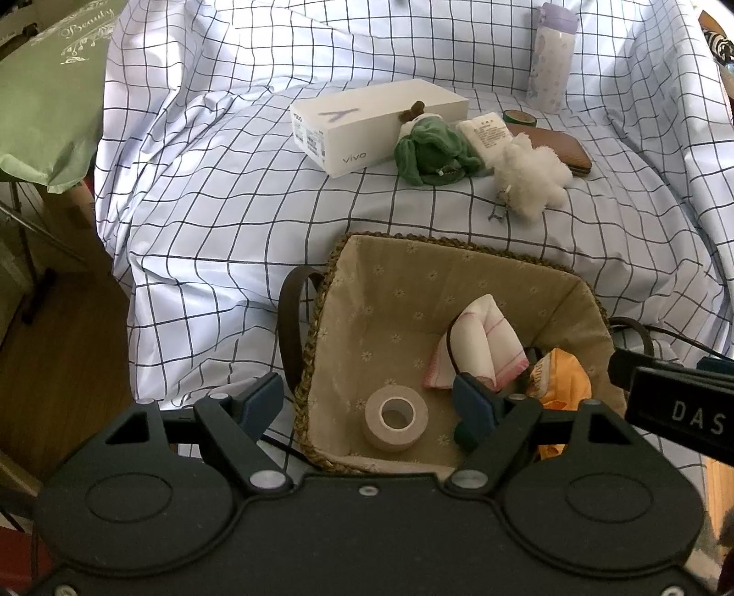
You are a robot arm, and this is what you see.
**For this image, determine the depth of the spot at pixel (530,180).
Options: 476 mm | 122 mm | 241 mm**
241 mm

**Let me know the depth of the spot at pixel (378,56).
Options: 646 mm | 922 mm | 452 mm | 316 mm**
452 mm

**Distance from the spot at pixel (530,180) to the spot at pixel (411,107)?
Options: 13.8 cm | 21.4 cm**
13.8 cm

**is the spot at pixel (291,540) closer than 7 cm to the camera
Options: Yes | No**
Yes

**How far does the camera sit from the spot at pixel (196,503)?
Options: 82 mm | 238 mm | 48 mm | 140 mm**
48 mm

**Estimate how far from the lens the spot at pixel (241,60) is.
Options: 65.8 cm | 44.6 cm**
44.6 cm

